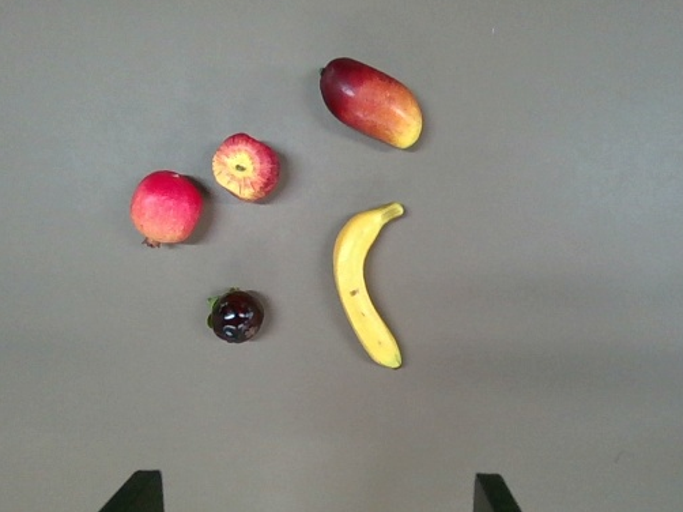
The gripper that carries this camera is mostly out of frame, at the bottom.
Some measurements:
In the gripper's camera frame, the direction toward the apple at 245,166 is up.
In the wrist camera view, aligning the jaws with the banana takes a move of 0.021 meters to the right and 0.103 meters up.
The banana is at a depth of 0.587 meters.
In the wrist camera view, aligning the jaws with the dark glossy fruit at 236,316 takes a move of 0.120 meters to the left and 0.007 meters up.
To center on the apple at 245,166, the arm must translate left.
